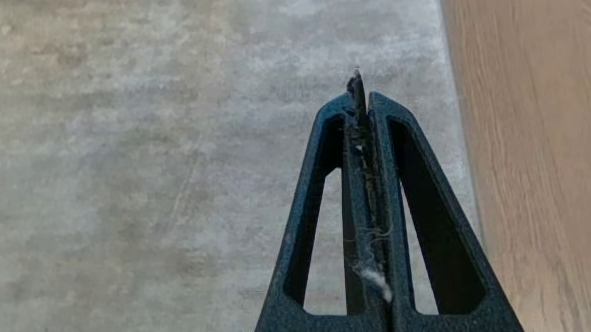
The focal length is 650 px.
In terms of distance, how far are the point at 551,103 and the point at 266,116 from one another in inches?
19.60

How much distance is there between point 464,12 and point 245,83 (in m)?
0.450

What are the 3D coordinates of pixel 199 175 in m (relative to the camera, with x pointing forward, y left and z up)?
(1.083, 0.159, -0.016)

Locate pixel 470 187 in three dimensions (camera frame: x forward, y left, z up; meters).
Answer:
(1.033, -0.281, -0.034)

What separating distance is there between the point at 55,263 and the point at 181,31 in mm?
504

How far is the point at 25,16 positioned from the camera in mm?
1313

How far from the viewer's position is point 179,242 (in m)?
1.018

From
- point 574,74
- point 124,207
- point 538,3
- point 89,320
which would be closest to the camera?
point 89,320

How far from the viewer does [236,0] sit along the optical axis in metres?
1.299

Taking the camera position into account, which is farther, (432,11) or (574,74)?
(432,11)

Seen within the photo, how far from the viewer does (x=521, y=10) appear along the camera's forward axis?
4.064 ft

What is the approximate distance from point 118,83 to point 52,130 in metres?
0.145

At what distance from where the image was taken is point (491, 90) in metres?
1.139

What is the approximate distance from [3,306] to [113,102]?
0.394 meters

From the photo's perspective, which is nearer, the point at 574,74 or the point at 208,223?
the point at 208,223

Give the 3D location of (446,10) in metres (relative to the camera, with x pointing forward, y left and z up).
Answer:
(1.247, -0.295, 0.303)

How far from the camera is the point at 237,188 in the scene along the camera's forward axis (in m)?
1.063

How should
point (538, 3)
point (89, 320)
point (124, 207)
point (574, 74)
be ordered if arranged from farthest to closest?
point (538, 3)
point (574, 74)
point (124, 207)
point (89, 320)

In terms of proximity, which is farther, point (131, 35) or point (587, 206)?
point (131, 35)

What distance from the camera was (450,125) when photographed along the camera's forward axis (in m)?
1.099

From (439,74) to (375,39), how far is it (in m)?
0.143

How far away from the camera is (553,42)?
1.190m

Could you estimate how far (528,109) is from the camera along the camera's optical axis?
111.0cm
